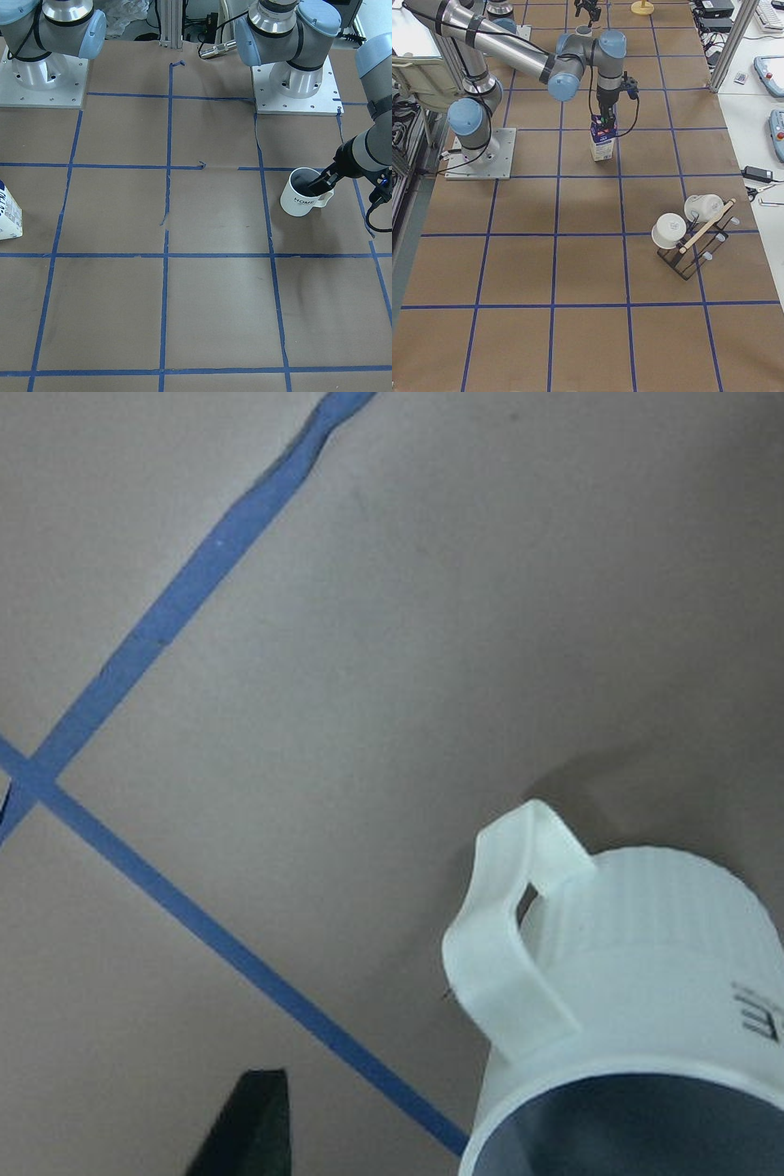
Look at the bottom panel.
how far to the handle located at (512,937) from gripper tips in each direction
About 0.2 inches left, 1.0 inches up and 0.5 inches forward.
